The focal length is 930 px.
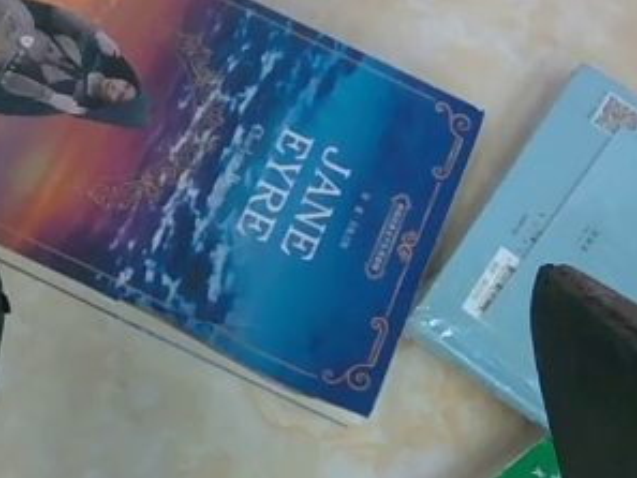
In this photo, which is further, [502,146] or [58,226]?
[502,146]

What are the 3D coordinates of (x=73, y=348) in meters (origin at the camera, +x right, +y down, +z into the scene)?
(-0.099, 0.044, 0.372)

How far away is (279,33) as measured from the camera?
15.50 inches

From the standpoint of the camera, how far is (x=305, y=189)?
0.38 metres

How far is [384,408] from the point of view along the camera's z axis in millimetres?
389

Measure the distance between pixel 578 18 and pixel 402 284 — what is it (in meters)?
0.18

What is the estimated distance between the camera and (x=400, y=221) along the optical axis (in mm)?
378

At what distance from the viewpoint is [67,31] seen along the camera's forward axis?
37.6 cm

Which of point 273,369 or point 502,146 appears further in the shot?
point 502,146

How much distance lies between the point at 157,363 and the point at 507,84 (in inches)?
8.09

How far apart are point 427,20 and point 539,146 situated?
8.5 centimetres

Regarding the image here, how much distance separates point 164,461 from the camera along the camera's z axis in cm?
36.8

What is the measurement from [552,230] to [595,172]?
0.04 m

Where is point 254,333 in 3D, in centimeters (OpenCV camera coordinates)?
(-2.5, 3.5, 35.2)

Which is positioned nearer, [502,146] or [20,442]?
[20,442]

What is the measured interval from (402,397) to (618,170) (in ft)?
0.44

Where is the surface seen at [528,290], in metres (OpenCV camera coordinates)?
(0.083, 0.020, 0.379)

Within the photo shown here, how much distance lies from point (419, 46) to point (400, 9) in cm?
2.0

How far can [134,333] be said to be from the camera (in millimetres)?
378

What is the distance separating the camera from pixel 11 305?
36.3 cm

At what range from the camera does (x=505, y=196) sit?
0.39m
